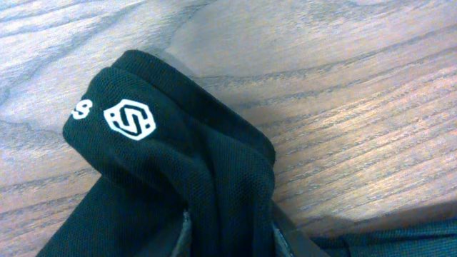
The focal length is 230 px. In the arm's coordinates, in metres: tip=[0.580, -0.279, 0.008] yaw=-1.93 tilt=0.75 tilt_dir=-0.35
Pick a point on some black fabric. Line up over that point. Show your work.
Black fabric: at (196, 168)
Where the gripper would land: (227, 210)
Offset right in the image ≈ -0.012 m
Offset up in the image ≈ 0.016 m
Image right, in the arm's axes = (cos(yaw), sin(yaw)) = (cos(-1.93), sin(-1.93)) = (-0.352, -0.936)
Image up, in the arm's axes = (-sin(yaw), cos(yaw)) = (0.936, -0.352)
Move = offset right · image right + offset up · image up = -0.012 · (-0.352, -0.936) + 0.016 · (0.936, -0.352) = (0.019, 0.006) m
Target = tip + move = (0.580, -0.279) + (0.019, 0.006) = (0.599, -0.273) m
Length of the move = √(0.019² + 0.006²) = 0.01992 m
Lined up to begin with (within 0.02 m)? 0.01992 < 0.02, so yes
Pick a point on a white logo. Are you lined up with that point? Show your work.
White logo: at (129, 118)
Where the gripper would land: (227, 210)
Offset right in the image ≈ -0.042 m
Offset up in the image ≈ 0.037 m
Image right, in the arm's axes = (cos(yaw), sin(yaw)) = (cos(-1.93), sin(-1.93)) = (-0.352, -0.936)
Image up, in the arm's axes = (-sin(yaw), cos(yaw)) = (0.936, -0.352)
Move = offset right · image right + offset up · image up = -0.042 · (-0.352, -0.936) + 0.037 · (0.936, -0.352) = (0.049, 0.026) m
Target = tip + move = (0.580, -0.279) + (0.049, 0.026) = (0.629, -0.253) m
Length of the move = √(0.049² + 0.026²) = 0.055 m
Lined up (within 0.02 m)? 0.055 ≥ 0.02, so no
